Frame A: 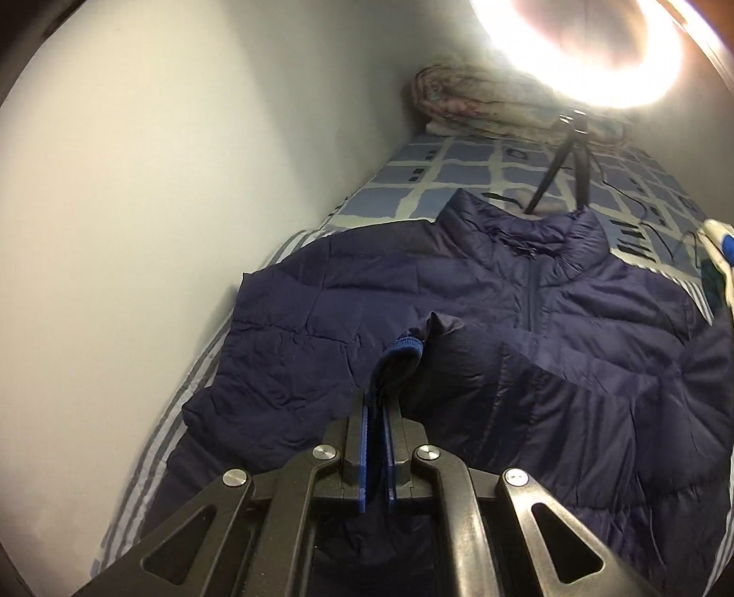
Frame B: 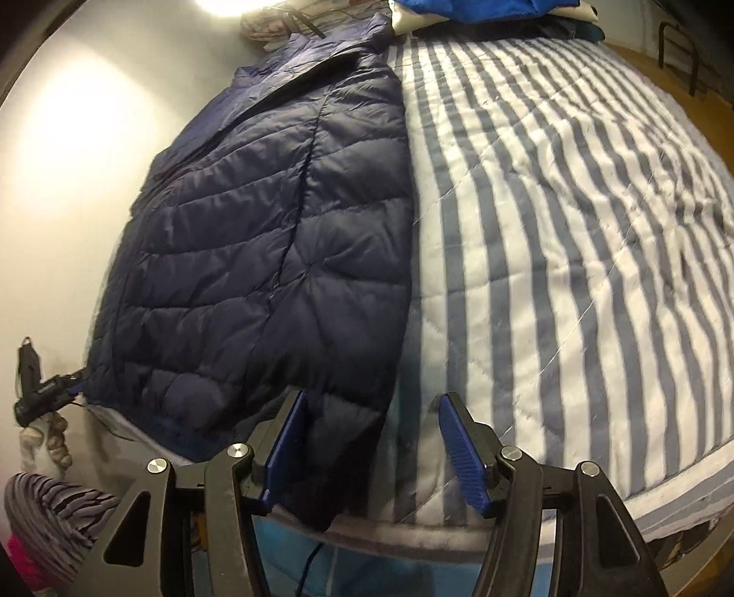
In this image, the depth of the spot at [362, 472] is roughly 10 centimeters.
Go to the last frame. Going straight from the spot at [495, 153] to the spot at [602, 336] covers 13 centimeters.
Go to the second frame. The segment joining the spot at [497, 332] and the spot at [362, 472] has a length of 8 centimeters.
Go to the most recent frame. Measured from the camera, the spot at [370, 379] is 11 centimeters away.
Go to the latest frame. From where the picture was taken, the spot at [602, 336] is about 9 centimeters away.
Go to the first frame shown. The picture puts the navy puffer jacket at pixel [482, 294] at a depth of 26 centimeters.
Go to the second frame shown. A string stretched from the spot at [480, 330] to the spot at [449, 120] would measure 17 centimeters.
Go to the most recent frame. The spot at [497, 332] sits 11 centimeters from the camera.
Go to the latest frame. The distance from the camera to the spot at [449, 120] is 18 centimeters.
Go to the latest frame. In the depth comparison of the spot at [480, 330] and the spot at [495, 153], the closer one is the spot at [480, 330].
